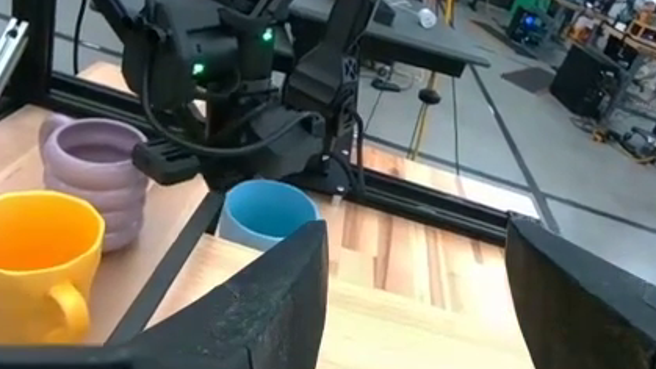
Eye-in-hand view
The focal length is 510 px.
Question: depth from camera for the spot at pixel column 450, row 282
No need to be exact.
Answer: 2 feet

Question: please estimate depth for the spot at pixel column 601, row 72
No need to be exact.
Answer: 15 feet

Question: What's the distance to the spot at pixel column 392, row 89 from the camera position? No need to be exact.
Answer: 12 feet

